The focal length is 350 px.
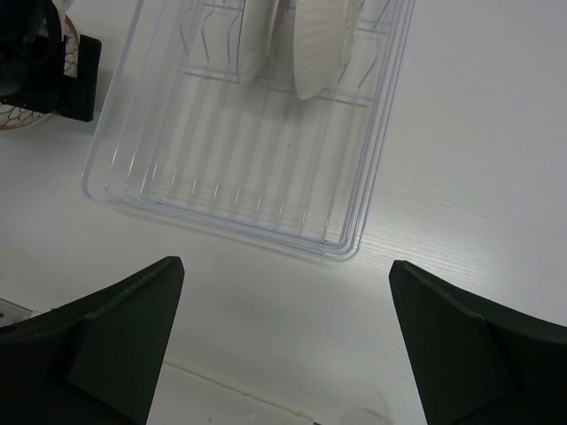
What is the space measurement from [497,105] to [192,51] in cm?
42.4

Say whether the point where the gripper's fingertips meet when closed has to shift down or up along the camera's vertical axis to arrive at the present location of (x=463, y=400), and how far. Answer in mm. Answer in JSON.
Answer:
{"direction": "down", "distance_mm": 25}

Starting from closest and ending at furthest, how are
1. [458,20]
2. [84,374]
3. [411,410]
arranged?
[84,374], [411,410], [458,20]

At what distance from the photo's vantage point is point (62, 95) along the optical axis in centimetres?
41.1

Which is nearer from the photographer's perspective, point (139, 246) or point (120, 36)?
point (139, 246)

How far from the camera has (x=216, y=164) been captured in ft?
1.566

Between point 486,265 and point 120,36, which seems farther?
point 120,36

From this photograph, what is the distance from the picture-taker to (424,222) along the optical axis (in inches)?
17.23

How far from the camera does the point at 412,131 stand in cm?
45.3

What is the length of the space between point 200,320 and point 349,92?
0.361m

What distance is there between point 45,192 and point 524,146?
65.6cm

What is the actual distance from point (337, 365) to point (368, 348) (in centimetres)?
4.3

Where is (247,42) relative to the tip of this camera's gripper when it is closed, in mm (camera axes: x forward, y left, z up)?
(203, 40, 198)

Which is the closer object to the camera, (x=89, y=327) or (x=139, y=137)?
(x=89, y=327)

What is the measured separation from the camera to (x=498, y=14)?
460mm

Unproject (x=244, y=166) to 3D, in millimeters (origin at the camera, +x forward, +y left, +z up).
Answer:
(472, 62, 69)

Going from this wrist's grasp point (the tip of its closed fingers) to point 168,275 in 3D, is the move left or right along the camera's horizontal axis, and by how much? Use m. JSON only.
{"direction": "left", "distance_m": 0.043}

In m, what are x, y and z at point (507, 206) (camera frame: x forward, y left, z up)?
(0.429, -0.270, 0.012)

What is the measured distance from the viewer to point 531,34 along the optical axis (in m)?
0.452

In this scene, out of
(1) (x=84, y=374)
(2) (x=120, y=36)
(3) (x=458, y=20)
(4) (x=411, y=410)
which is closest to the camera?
(1) (x=84, y=374)

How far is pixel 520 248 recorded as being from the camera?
0.422 metres

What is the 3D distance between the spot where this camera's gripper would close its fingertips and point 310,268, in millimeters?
302

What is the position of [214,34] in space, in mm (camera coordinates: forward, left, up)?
(502, 109, 265)

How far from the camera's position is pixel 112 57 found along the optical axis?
515 millimetres

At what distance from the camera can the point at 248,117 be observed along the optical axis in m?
0.481

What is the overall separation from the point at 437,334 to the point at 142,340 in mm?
91

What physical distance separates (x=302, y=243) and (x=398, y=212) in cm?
12.8
